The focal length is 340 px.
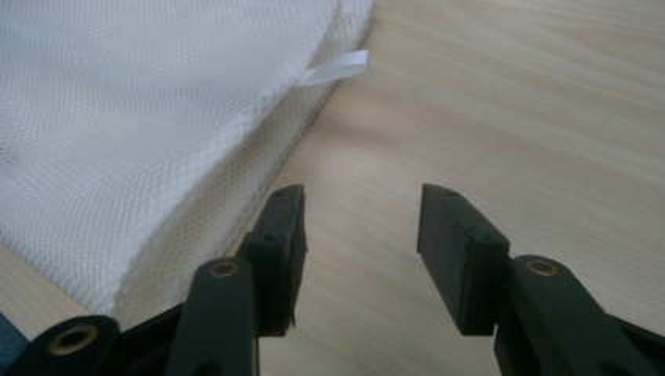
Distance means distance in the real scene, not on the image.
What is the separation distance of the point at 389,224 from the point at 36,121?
0.209m

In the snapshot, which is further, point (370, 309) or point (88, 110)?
point (88, 110)

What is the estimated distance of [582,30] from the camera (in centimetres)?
14.9

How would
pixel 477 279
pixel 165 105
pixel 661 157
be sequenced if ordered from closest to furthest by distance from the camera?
pixel 477 279 < pixel 661 157 < pixel 165 105

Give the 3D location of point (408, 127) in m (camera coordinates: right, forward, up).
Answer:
(0.036, 0.157, 0.028)

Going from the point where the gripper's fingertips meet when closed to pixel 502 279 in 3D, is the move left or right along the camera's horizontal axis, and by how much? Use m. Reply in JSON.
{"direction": "right", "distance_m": 0.027}

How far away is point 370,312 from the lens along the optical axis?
14.0 cm

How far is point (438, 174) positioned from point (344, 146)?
45mm

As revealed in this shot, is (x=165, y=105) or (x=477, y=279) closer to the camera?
(x=477, y=279)

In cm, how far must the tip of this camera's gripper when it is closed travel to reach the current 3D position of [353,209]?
4.1

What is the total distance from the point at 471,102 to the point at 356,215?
7.2 cm

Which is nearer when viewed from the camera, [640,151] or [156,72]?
[640,151]

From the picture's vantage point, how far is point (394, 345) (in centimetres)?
13.5

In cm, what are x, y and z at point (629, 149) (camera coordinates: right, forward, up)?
(12.0, 13.5, 1.6)

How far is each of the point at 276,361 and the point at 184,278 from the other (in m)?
0.053

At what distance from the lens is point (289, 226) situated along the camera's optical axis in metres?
0.081

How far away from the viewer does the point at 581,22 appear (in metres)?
0.150

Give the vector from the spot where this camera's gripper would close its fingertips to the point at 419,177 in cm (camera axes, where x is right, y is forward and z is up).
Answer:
(3.0, 3.9, 1.3)

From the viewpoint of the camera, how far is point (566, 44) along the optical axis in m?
0.149

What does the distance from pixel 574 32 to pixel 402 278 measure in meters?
0.133

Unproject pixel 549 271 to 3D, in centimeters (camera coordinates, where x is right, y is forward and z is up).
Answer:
(4.3, 6.7, -1.6)

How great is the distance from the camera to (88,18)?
0.223 meters

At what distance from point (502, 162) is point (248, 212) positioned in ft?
0.377

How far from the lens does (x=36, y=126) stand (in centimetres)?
19.4

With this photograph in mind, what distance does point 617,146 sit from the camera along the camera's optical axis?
0.134 metres

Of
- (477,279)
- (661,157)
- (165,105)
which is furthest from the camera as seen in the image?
(165,105)

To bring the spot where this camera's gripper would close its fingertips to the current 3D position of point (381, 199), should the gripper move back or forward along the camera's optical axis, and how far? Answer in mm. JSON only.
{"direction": "forward", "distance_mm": 38}
